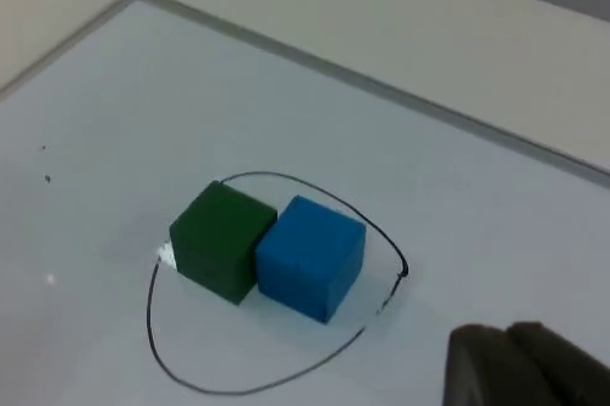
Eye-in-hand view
Prompt: Which way do you tap the blue cube at column 309, row 254, left or right in this view, to close the gap between it and the green cube at column 216, row 234?
A: left B: right
Response: A

Prompt: Does a tool sliding straight from the green cube at column 216, row 234 to the blue cube at column 309, row 254 move toward the image's left edge?
A: no B: yes
Response: A

